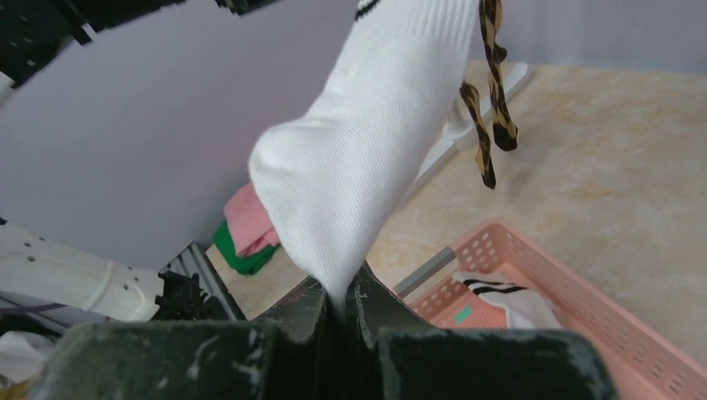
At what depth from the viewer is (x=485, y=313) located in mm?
381

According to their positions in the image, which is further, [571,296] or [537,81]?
[537,81]

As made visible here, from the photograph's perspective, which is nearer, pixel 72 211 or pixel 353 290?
pixel 353 290

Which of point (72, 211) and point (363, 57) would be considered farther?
point (72, 211)

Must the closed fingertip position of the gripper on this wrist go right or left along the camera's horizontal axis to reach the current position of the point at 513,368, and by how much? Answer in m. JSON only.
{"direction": "right", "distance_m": 0.018}

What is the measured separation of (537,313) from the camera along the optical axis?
363 millimetres

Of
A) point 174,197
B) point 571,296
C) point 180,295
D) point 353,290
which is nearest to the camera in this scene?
point 353,290

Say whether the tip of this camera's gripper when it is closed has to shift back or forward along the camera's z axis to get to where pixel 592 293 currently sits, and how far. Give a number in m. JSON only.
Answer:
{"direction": "forward", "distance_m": 0.169}

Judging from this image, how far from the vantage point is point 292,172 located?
104 millimetres

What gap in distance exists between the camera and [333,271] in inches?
3.92

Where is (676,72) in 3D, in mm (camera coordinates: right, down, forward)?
(477, -193, 527)

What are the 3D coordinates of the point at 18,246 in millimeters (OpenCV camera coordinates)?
(-362, 47, 385)

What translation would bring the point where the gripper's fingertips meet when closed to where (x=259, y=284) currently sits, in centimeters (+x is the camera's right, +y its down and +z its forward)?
(-16.3, 12.5, 49.0)

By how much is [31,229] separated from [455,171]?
0.761 metres

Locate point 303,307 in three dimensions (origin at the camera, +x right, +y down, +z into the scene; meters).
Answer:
(-0.012, 0.024, 0.084)

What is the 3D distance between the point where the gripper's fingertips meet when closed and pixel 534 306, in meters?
0.304

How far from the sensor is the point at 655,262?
0.382m

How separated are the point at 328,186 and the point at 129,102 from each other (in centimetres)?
71.0

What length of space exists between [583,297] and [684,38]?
17.13 inches

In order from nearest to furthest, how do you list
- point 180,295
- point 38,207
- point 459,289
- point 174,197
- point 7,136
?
point 459,289 → point 180,295 → point 7,136 → point 38,207 → point 174,197

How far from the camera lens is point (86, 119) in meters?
0.632

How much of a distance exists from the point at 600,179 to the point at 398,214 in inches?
11.22

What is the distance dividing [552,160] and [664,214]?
15.4 centimetres

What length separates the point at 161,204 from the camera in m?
0.756

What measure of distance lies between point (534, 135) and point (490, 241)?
24.9 centimetres

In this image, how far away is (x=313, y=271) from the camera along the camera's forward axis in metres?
0.099

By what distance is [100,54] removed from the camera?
610mm
